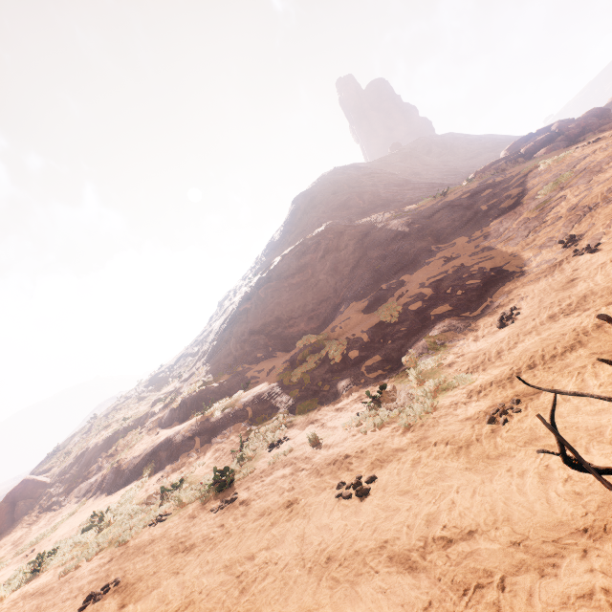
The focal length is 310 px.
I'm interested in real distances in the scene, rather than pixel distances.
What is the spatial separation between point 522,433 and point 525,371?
1991mm

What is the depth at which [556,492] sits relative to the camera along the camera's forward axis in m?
3.25

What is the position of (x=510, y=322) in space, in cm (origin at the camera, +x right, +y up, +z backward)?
(546, -45, -819)

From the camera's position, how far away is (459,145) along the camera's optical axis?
203 feet

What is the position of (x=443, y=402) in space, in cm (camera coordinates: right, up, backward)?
(308, -216, -688)

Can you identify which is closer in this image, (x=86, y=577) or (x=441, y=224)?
(x=86, y=577)

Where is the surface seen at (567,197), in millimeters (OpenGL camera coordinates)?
(9361, 3885, -10953)

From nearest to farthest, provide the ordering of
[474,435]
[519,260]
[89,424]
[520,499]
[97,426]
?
[520,499] → [474,435] → [519,260] → [97,426] → [89,424]

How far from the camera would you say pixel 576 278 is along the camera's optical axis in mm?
7723

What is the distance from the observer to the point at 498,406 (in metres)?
5.42

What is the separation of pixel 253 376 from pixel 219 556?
11.9 m

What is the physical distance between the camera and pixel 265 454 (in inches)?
396

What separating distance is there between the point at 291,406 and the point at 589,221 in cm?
1163

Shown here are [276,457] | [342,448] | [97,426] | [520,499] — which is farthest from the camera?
[97,426]

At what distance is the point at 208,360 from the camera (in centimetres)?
2323

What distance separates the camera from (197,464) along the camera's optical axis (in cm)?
1238

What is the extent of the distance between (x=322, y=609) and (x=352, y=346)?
31.4 feet

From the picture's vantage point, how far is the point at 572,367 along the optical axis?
5.25 metres

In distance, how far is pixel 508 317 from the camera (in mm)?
8398

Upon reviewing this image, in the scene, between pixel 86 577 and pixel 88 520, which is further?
pixel 88 520

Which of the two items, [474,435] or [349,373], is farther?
[349,373]

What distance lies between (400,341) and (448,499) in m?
7.38

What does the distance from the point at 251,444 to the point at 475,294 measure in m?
9.63
